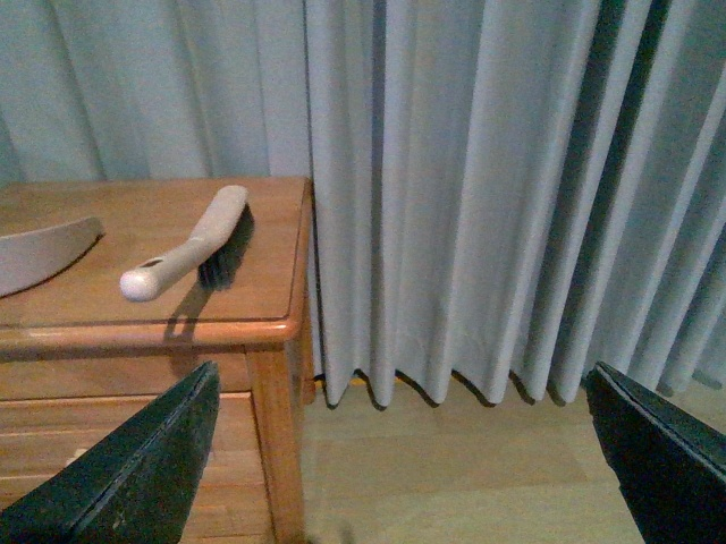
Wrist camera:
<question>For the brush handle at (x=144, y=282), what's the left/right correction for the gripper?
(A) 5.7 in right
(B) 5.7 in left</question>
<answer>B</answer>
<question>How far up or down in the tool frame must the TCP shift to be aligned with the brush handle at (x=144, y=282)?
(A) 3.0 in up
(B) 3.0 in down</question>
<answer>B</answer>
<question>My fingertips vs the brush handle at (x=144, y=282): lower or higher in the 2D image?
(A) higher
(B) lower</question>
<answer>B</answer>
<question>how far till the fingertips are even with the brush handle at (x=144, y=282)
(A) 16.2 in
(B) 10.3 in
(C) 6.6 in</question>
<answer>C</answer>
